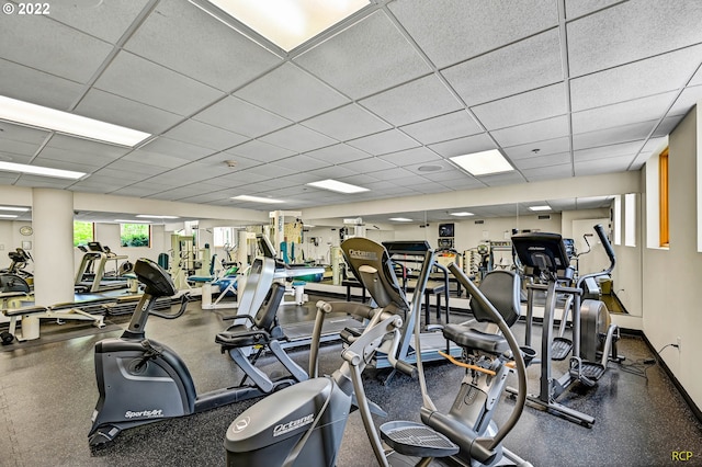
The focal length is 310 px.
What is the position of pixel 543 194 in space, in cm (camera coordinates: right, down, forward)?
(324, -65, 528)

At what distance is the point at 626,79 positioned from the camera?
2.07m

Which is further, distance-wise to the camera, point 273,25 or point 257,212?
point 257,212

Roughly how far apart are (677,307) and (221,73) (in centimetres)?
436

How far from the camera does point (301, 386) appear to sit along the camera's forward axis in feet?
4.90

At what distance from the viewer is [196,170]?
4477 mm

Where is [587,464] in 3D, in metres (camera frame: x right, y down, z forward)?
(1.48, 1.45, 1.97)

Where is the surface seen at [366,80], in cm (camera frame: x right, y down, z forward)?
(11, -102, 209)

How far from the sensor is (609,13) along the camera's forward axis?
4.79 feet

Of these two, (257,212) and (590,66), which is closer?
(590,66)

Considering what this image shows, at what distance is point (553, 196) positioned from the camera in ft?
17.1

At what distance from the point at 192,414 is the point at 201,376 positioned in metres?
0.83

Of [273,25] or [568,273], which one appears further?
[568,273]

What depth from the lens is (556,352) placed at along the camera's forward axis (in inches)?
121

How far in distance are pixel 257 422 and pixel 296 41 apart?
1.86 meters

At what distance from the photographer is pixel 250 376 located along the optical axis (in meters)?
2.77

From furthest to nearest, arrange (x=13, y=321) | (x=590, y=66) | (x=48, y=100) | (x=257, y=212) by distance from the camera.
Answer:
(x=257, y=212), (x=13, y=321), (x=48, y=100), (x=590, y=66)

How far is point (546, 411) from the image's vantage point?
102 inches

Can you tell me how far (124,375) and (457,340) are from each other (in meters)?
2.37

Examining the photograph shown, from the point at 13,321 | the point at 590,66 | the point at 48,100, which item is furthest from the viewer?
the point at 13,321

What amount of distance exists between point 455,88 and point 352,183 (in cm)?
333

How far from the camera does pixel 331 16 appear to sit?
4.98 feet

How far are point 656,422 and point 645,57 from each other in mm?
2623
